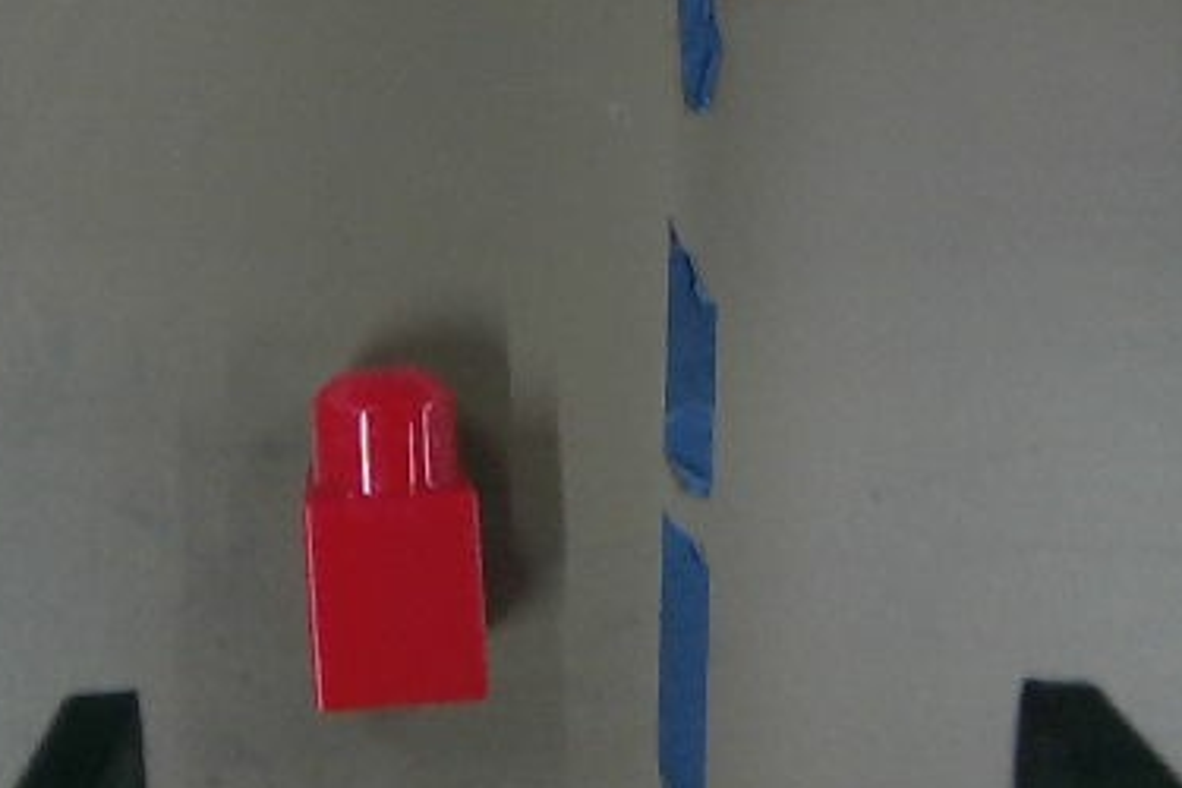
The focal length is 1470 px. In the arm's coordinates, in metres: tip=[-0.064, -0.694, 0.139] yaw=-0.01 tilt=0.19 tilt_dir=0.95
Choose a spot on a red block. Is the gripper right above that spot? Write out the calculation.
Red block: at (389, 502)
Spot straight below the gripper: (474, 548)
Gap right in the image ≈ -0.015 m
Gap up in the image ≈ 0.009 m
Image right, in the arm's axes = (cos(yaw), sin(yaw)) = (cos(-0.01), sin(-0.01)) = (1.000, -0.010)
Image up, in the arm's axes = (-sin(yaw), cos(yaw)) = (0.010, 1.000)
Move = gap right * image right + gap up * image up = -0.015 * (1.000, -0.010) + 0.009 * (0.010, 1.000) = (-0.015, 0.009) m
Target = tip + move = (-0.064, -0.694) + (-0.015, 0.009) = (-0.079, -0.685) m
Length of the move = sqrt((-0.015)^2 + 0.009^2) = 0.017 m
Lined up (within 0.02 m)? 0.017 < 0.02, so yes
